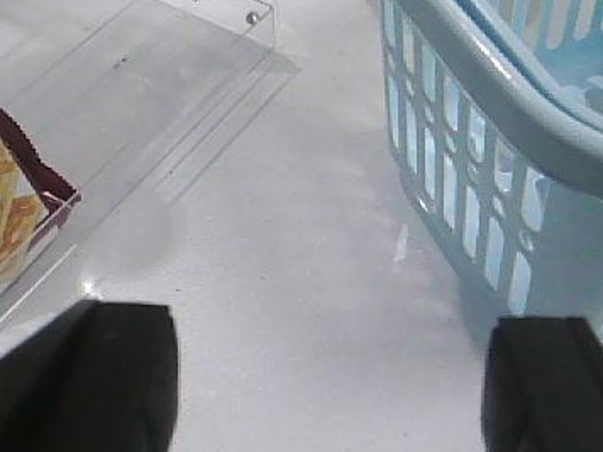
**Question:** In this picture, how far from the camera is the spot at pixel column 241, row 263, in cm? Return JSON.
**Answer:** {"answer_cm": 43.3}

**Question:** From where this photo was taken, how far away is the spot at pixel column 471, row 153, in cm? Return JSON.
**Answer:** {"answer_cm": 33.8}

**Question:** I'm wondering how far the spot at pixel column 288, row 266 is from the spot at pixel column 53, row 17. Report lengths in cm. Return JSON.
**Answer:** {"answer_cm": 25.8}

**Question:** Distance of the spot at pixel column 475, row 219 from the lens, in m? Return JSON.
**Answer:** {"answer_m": 0.372}

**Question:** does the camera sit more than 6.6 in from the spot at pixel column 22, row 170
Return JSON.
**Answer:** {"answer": true}

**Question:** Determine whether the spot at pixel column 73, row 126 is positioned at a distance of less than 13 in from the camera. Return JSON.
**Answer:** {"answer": false}

